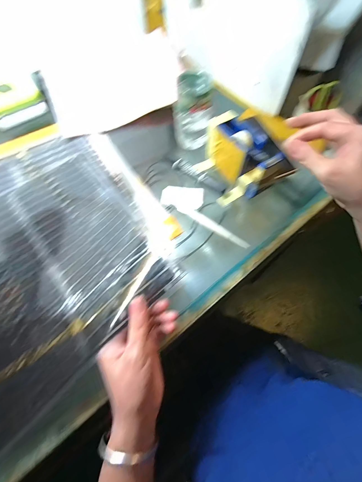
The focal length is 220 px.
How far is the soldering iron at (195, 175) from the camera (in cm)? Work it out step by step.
Opposite edges: (173, 161), (225, 190)
Physical size across the line of sight ~ 11.1 cm
Apparent size = sqrt((225 - 173)**2 + (190 - 161)**2) = 60 px
Depth = focal length * physical size / apparent size = 220 * 11.1 / 60 = 40.7 cm
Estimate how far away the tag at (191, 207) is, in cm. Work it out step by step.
Opposite edges: (160, 198), (249, 245)
Physical size across the line of sight ~ 17.3 cm
Apparent size = sqrt((249 - 160)**2 + (245 - 198)**2) = 101 px
Depth = focal length * physical size / apparent size = 220 * 17.3 / 101 = 37.7 cm
